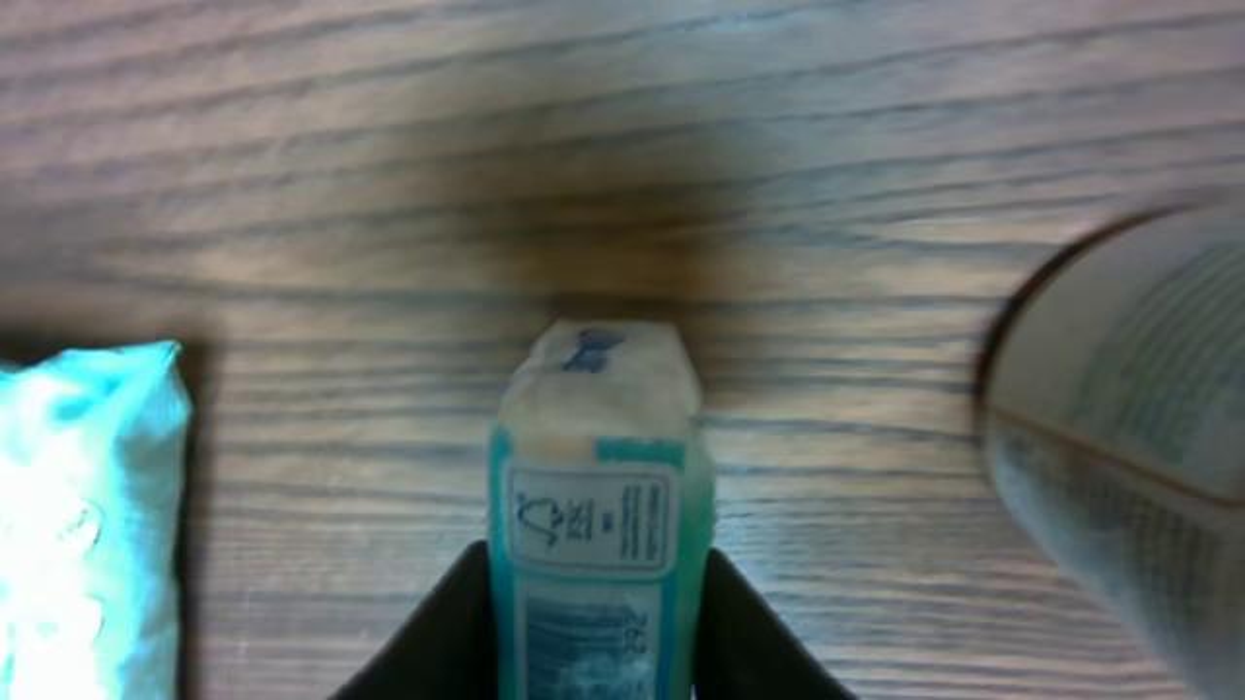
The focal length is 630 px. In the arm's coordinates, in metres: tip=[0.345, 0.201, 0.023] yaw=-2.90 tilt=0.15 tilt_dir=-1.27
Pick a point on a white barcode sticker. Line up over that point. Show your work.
White barcode sticker: at (590, 625)
Going straight down, the gripper lands at: (615, 578)
Error right in the image: about -0.003 m
Error up in the image: about 0.010 m (measured parallel to the ground, though from here the point appears below the landing spot)
Image right, in the arm's axes = (cos(yaw), sin(yaw)) = (cos(-2.90), sin(-2.90)) = (-0.971, -0.239)
Image up, in the arm's axes = (-sin(yaw), cos(yaw)) = (0.239, -0.971)
Move = error right * image right + error up * image up = -0.003 * (-0.971, -0.239) + 0.010 * (0.239, -0.971) = (0.005, -0.009) m
Goal = tip + move = (0.345, 0.201) + (0.005, -0.009) = (0.350, 0.192) m
Length of the move = sqrt(0.005^2 + (-0.009)^2) = 0.010 m
Lined up before the move (within 0.02 m)? 0.010 < 0.02, so yes
